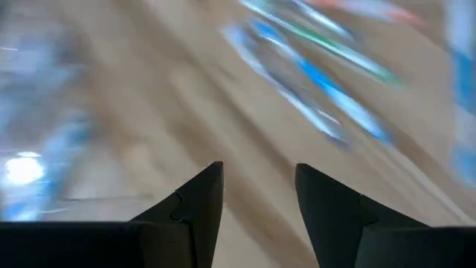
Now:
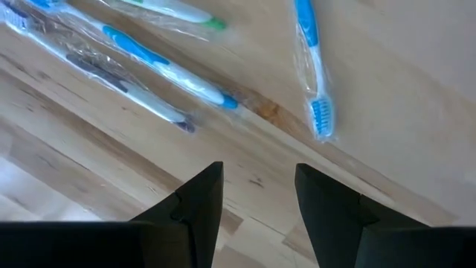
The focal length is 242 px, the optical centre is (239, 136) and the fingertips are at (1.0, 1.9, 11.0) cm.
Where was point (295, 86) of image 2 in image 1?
[447, 141]
